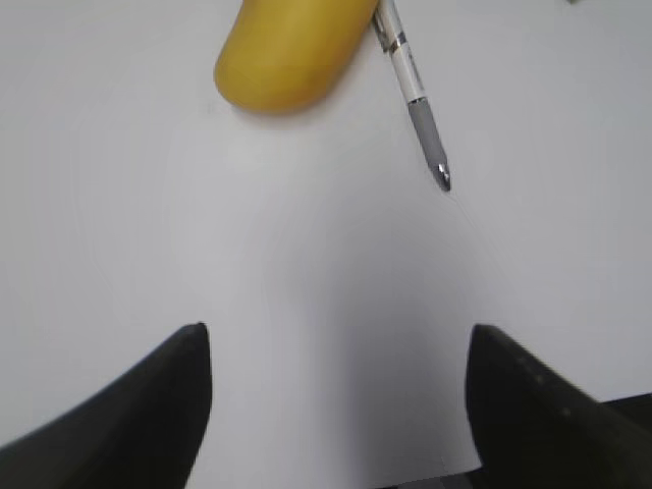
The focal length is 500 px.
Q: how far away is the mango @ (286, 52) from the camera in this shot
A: 0.245m
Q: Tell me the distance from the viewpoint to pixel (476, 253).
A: 0.290m
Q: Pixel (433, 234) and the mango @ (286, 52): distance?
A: 0.129m
